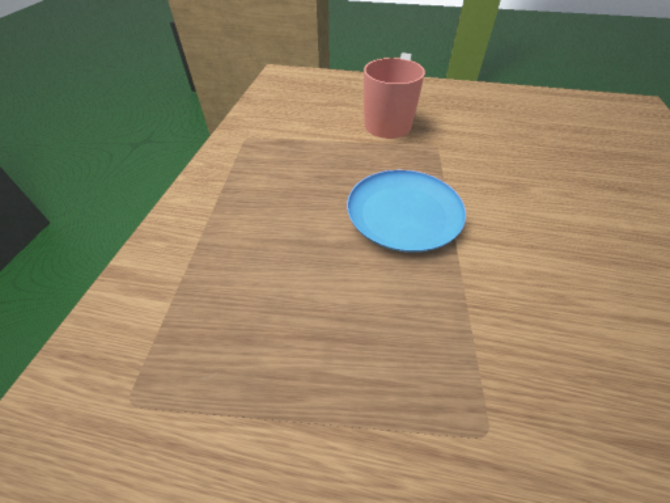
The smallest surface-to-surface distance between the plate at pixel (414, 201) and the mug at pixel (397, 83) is 4.3 inches.
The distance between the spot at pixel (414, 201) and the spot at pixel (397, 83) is 9.9 inches.
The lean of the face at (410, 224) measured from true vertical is 90°.
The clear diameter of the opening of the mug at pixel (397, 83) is 3.6 inches.
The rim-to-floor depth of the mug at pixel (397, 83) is 3.5 inches.
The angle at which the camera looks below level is 50°.
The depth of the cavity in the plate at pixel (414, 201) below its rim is 0.6 inches.
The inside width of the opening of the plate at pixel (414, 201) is 6.0 inches.
